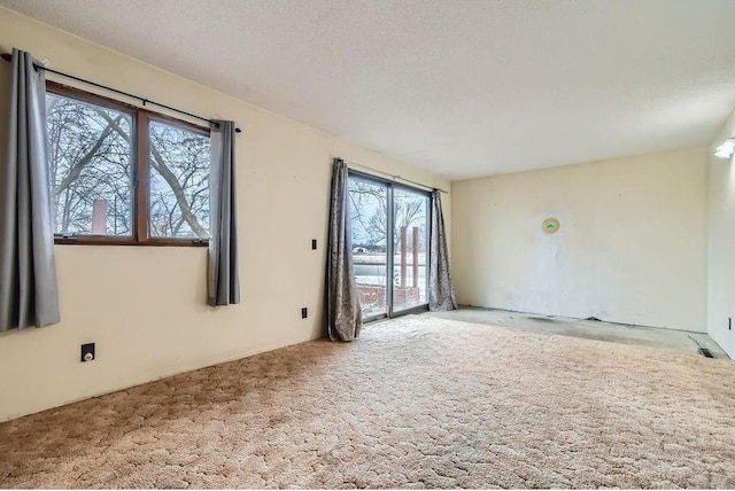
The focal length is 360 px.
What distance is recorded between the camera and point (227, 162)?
300 centimetres

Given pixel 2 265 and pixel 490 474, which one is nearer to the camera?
pixel 490 474

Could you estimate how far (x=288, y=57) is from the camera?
248 centimetres

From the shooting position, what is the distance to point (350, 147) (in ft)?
14.5

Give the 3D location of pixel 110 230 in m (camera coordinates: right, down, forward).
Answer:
(-1.75, -0.11, 2.44)

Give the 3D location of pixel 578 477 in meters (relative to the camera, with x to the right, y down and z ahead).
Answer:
(0.91, 1.00, 1.54)

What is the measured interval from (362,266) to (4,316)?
10.9ft

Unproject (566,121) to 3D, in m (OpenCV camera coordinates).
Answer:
(1.99, -1.24, 3.57)

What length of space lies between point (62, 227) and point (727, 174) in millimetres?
5554

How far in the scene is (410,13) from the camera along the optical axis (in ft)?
6.51

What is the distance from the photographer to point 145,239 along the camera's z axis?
2586mm

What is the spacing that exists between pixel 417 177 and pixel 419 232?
893 mm

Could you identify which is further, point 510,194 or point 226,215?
point 510,194

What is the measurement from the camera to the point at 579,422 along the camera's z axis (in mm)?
2041

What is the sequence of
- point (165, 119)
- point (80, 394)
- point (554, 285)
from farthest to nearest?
point (554, 285)
point (165, 119)
point (80, 394)

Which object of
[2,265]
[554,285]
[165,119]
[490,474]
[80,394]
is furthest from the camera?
[554,285]

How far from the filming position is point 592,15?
77.8 inches

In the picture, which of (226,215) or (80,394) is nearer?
(80,394)

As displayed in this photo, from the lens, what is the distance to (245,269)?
325cm

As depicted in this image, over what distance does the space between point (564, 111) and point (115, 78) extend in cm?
367

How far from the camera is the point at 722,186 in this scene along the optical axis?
361 cm

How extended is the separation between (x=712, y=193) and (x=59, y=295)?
6.16 m

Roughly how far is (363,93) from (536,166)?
3587 mm
